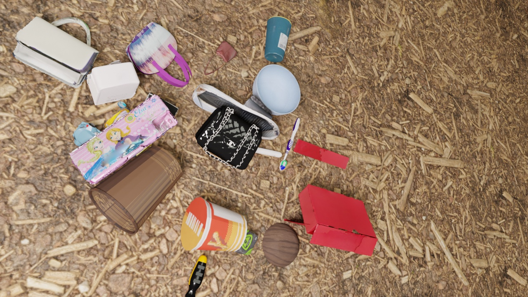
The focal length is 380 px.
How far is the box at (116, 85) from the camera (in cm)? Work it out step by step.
Opposite edges: (89, 90), (137, 76)
Physical span ≈ 11.5 cm
Span in the image = sqrt((137 - 89)^2 + (90 - 76)^2) = 50 px
Depth = focal length * physical span / span in the image = 380 * 11.5 / 50 = 87.4 cm
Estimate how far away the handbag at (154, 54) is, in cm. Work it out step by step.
Opposite edges: (136, 34), (187, 84)
Physical span ≈ 18.3 cm
Span in the image = sqrt((187 - 136)^2 + (84 - 34)^2) = 71 px
Depth = focal length * physical span / span in the image = 380 * 18.3 / 71 = 97.9 cm
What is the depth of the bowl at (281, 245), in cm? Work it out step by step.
Opposite edges: (281, 222), (281, 267)
Physical span ≈ 12.2 cm
Span in the image = 267 - 222 = 45 px
Depth = focal length * physical span / span in the image = 380 * 12.2 / 45 = 103.0 cm
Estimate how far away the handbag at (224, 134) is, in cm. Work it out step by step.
Opposite edges: (204, 122), (253, 156)
Physical span ≈ 15.3 cm
Span in the image = sqrt((253 - 204)^2 + (156 - 122)^2) = 60 px
Depth = focal length * physical span / span in the image = 380 * 15.3 / 60 = 96.9 cm
